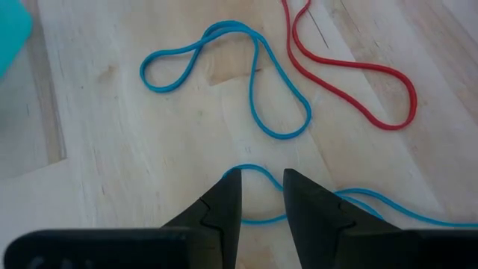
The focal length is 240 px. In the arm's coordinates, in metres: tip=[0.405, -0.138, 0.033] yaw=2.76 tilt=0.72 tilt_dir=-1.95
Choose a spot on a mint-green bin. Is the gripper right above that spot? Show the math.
Mint-green bin: at (16, 19)
Spot straight below the gripper: (260, 186)
Offset right in the picture ≈ -0.144 m
Offset up in the picture ≈ 0.096 m
Picture right, in the arm's axes = (cos(yaw), sin(yaw)) = (cos(2.76), sin(2.76)) = (-0.928, 0.372)
Picture up, in the arm's axes = (-sin(yaw), cos(yaw)) = (-0.372, -0.928)
Move = offset right × picture right + offset up × picture up = -0.144 × (-0.928, 0.372) + 0.096 × (-0.372, -0.928) = (0.098, -0.143) m
New position = tip + move = (0.405, -0.138) + (0.098, -0.143) = (0.503, -0.281) m
Length of the move = √(0.098² + (-0.143)²) = 0.173 m
Lined up (within 0.02 m)? 0.173 ≥ 0.02, so no
